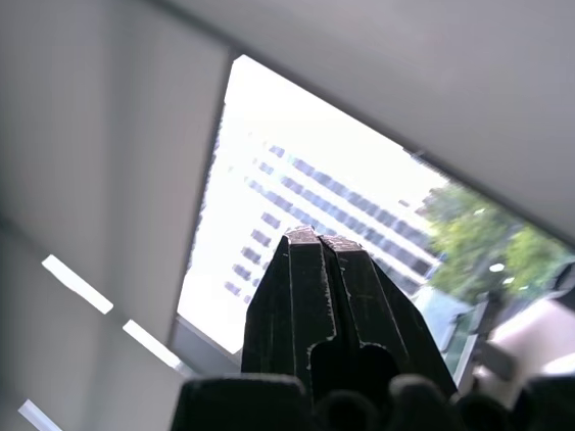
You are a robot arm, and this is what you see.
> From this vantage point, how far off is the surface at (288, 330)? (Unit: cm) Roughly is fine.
6cm
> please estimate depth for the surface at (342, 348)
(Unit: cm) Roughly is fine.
6cm
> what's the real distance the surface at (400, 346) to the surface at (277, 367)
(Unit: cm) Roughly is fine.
2cm
